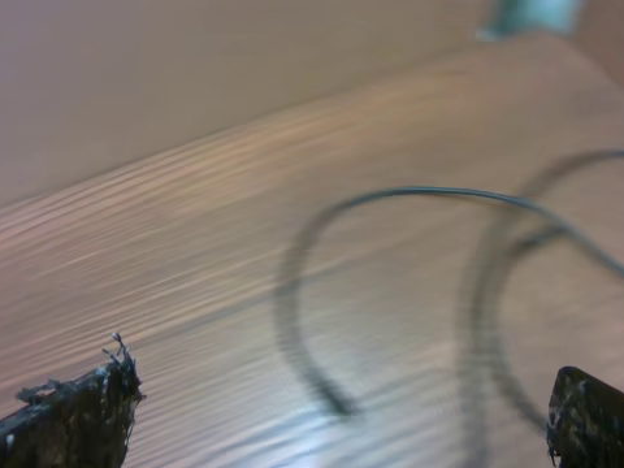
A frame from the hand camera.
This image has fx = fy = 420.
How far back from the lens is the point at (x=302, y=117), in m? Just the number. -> 0.381
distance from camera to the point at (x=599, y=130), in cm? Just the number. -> 31.9
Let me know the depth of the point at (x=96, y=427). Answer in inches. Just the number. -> 3.3
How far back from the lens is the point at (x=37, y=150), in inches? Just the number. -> 13.8
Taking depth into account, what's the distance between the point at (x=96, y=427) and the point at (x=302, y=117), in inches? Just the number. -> 13.0
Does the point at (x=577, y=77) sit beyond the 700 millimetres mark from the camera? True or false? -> false
